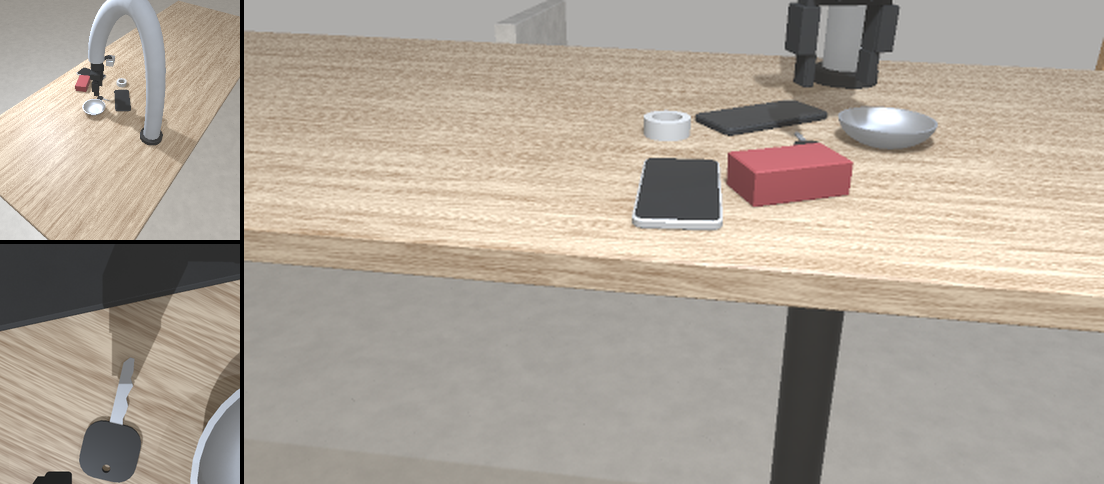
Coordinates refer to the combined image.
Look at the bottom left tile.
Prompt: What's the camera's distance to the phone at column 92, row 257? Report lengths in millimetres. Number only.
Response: 191

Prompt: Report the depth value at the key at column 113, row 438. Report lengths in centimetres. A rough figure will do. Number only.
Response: 20

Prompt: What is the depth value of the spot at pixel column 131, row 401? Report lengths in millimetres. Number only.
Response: 202

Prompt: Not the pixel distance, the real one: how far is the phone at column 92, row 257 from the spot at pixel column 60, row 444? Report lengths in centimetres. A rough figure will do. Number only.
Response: 9

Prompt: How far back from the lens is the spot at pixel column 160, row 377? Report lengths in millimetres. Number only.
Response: 201

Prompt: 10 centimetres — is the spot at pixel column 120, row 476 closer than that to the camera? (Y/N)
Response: N

